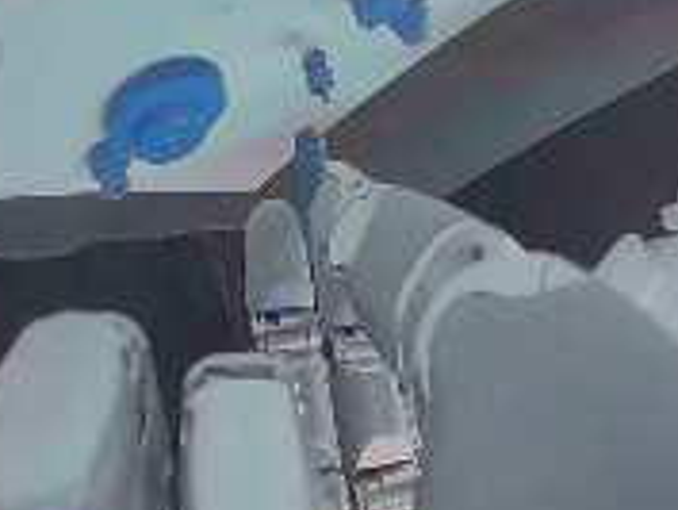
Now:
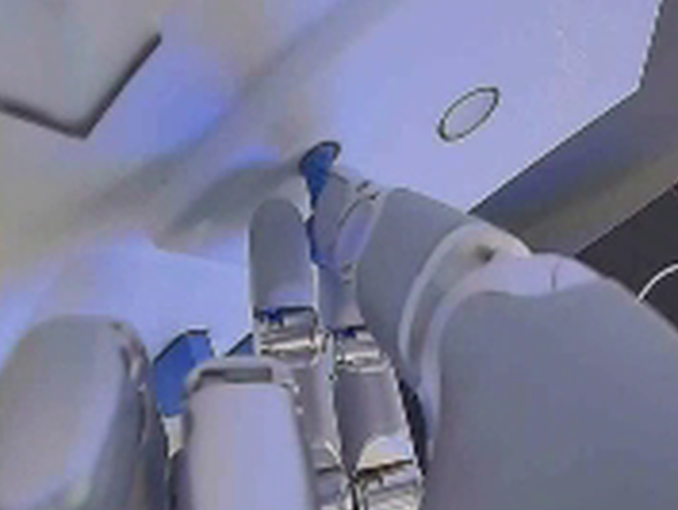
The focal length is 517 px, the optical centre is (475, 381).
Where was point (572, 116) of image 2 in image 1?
out of view
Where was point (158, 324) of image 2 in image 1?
out of view
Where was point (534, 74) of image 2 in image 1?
out of view
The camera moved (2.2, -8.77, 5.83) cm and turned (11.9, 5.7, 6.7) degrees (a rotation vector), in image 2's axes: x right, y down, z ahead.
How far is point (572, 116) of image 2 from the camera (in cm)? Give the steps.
Match in image 1: out of view, so can't triangulate
Estimated depth ≈ 22.3 cm
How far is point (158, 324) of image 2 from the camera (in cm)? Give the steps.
Match in image 1: out of view, so can't triangulate
Estimated depth ≈ 14.9 cm
